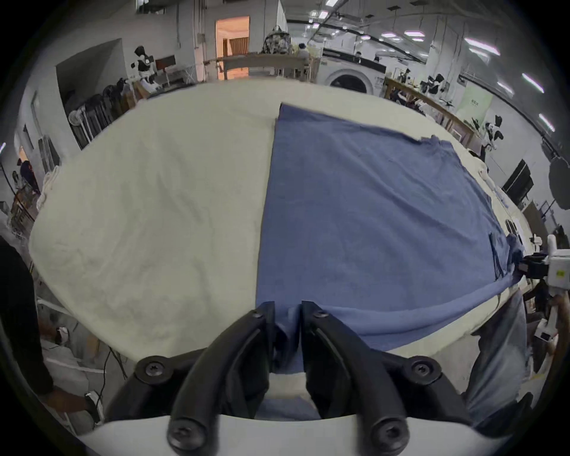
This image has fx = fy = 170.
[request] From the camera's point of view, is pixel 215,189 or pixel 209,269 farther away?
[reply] pixel 215,189
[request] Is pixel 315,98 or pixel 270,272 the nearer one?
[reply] pixel 270,272
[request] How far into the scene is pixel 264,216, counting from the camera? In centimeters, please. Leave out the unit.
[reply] 19.5
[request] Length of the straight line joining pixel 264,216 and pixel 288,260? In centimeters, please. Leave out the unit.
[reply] 5.9
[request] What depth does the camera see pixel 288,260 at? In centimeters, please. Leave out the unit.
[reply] 17.4
